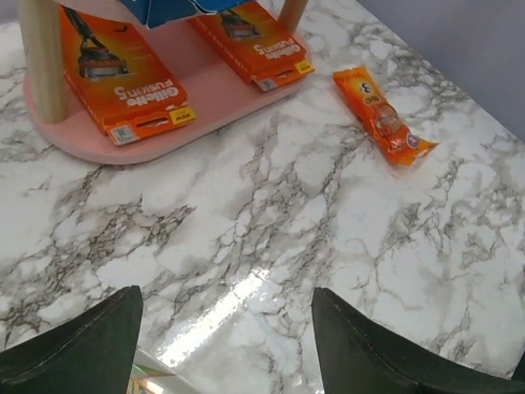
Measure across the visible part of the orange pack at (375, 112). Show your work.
True size ≈ 16.8 cm
Edges: (338, 72), (417, 157)
Size in pixels = √((417 - 338)² + (157 - 72)²) = 116 px
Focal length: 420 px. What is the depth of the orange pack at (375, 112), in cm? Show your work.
Distance = focal length · true size / size in pixels = 420 · 16.8 / 116 = 60.8 cm
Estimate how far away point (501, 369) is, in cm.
47.2
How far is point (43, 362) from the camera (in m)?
0.083
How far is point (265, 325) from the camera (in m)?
0.415
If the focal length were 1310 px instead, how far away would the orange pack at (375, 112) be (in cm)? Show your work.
Distance = focal length · true size / size in pixels = 1310 · 16.8 / 116 = 189.7 cm
